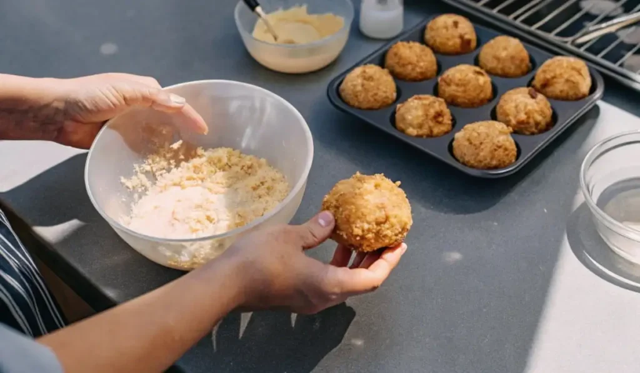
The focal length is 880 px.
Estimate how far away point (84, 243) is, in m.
0.927
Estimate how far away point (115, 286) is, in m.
0.884
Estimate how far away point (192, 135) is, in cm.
99.3
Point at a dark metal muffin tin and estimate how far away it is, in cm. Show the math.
Pixel: (461, 113)
Endpoints: (327, 90), (586, 111)
Apparent span = √((586 − 327)² + (111 − 90)²) = 260 px
True span ≈ 30.2 cm
Distance from the camera = focal length × true span / apparent span = 880 × 30.2 / 260 = 102.2 cm
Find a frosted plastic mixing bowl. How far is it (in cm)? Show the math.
Pixel: (227, 129)
Endpoints: (90, 197), (305, 123)
Apparent span = √((305 − 90)² + (197 − 123)²) = 227 px
True span ≈ 24.7 cm
Distance from the camera = focal length × true span / apparent span = 880 × 24.7 / 227 = 95.8 cm
